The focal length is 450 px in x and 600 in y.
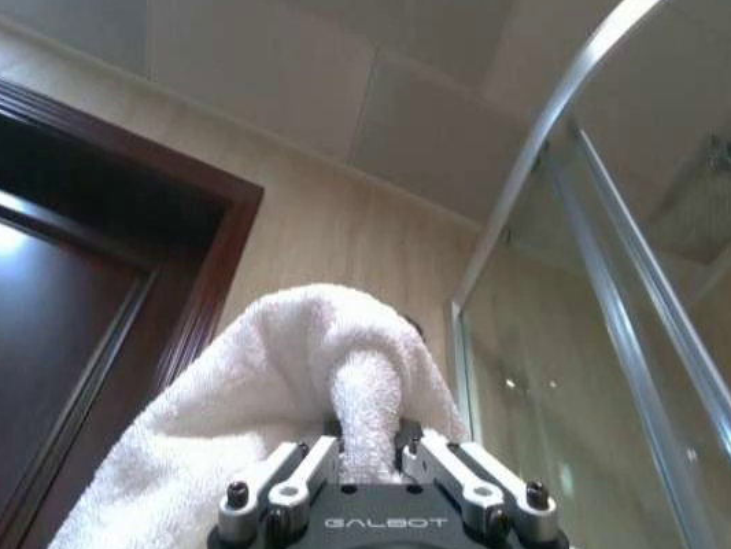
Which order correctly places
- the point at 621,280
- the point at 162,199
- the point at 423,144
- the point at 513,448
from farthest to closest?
the point at 423,144 → the point at 162,199 → the point at 513,448 → the point at 621,280

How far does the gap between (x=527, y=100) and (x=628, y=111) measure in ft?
0.844

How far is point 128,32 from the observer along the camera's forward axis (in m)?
1.272

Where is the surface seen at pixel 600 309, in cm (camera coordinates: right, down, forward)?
(32.9, 3.7, 63.9)

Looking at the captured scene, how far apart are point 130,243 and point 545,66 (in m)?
1.136

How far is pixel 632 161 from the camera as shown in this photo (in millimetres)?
1276

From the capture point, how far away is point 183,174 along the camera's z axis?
43.94 inches

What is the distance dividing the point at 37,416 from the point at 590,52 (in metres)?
1.140

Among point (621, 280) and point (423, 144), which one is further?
point (423, 144)

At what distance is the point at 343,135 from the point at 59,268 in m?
0.793

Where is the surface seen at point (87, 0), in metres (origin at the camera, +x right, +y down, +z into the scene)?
(-0.787, -0.579, 1.242)

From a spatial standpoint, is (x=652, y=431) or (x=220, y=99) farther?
(x=220, y=99)

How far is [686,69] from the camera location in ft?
3.789

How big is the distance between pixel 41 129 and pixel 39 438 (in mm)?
598

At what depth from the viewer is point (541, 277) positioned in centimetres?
90.3

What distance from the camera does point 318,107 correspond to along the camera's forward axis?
133.2 centimetres

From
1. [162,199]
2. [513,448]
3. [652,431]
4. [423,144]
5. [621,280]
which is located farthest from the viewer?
[423,144]

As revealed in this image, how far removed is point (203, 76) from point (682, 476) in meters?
1.309

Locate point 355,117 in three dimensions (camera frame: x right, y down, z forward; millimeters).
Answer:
(-30, -348, 1335)

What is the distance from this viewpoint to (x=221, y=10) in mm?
1227

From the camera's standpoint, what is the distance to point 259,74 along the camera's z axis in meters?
1.301

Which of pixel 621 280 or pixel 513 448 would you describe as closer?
pixel 621 280

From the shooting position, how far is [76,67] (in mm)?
1269
